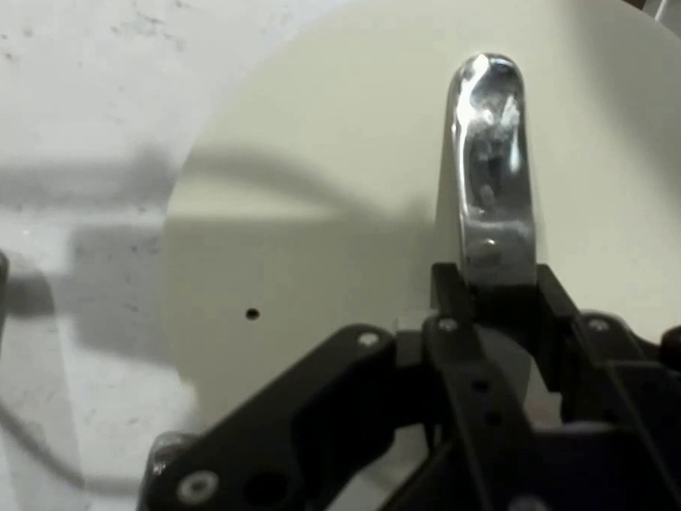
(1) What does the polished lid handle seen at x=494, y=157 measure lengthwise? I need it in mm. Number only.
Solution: 64
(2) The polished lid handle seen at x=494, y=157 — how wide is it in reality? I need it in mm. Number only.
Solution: 20
